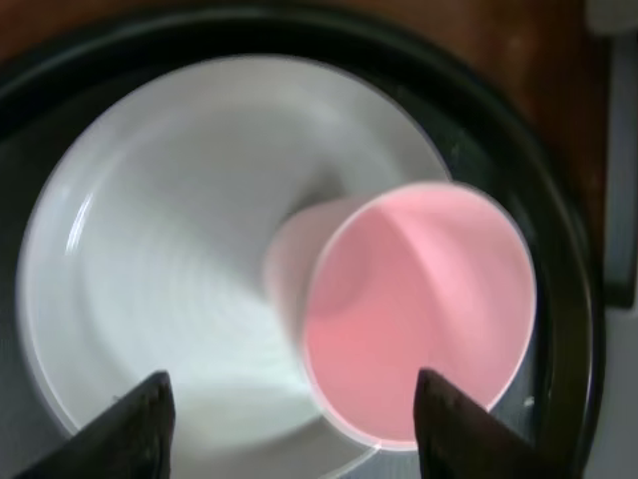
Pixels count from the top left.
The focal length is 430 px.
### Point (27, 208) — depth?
164 millimeters.

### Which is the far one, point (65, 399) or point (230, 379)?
Point (230, 379) is farther.

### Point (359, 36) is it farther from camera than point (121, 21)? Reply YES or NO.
YES.

